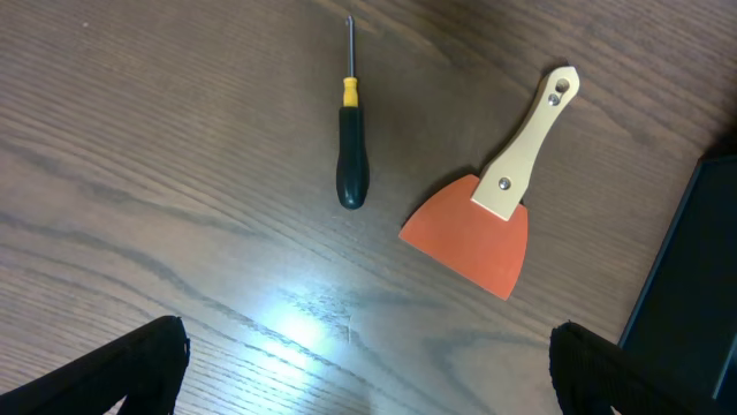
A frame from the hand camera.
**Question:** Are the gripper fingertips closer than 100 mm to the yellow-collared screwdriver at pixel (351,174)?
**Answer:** no

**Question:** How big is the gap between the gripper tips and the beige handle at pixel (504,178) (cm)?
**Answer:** 22.3 cm

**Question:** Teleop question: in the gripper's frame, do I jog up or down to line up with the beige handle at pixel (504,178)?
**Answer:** down

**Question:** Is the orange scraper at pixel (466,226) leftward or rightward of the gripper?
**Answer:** right

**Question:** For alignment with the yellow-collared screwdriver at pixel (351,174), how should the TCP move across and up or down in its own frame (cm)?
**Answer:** 1.4 cm left, 2.7 cm down

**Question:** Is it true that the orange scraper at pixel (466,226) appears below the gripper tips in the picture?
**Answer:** no

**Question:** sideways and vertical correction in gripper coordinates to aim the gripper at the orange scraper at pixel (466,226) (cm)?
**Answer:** 7.3 cm right, 6.6 cm down

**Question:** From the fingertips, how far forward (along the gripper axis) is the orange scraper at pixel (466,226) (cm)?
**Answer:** 17.9 cm

